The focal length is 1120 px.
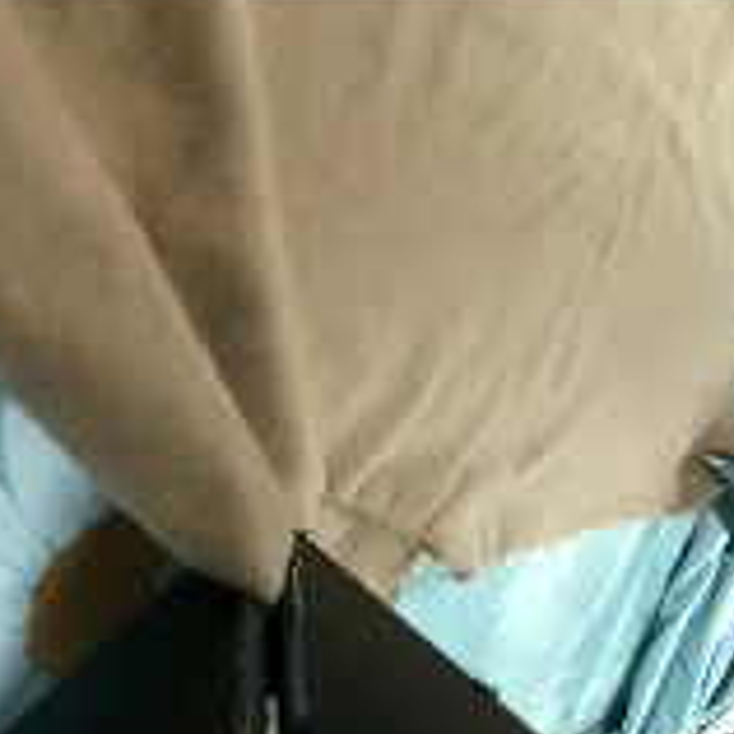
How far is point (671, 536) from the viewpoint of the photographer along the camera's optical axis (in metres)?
0.730

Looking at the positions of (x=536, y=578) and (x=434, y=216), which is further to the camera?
(x=536, y=578)

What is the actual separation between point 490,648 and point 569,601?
100 millimetres

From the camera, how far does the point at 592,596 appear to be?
24.36 inches

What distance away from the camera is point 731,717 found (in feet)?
4.301

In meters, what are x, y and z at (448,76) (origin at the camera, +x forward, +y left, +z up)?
(0.256, -0.018, 0.066)

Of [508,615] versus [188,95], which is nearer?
[188,95]

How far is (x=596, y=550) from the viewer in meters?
0.581

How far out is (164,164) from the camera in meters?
0.189

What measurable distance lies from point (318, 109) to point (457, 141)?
5.5cm

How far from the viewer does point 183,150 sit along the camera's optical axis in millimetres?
190

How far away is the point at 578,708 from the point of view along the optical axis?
70.4cm

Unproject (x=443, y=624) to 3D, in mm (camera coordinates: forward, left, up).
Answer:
(427, -29, -99)

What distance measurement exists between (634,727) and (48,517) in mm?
687

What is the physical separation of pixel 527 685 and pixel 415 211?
37.2cm

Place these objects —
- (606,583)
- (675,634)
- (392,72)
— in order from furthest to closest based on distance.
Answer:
1. (675,634)
2. (606,583)
3. (392,72)

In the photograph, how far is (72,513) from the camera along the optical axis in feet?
0.691

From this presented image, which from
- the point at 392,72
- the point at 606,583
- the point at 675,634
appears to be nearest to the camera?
the point at 392,72

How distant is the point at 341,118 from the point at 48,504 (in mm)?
98

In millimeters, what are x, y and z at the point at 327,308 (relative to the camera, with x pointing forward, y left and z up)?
(255, 9, 13)

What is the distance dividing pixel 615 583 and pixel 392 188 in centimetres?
45.2

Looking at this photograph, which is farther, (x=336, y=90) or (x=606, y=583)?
(x=606, y=583)

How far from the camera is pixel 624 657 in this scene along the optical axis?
76.6 cm
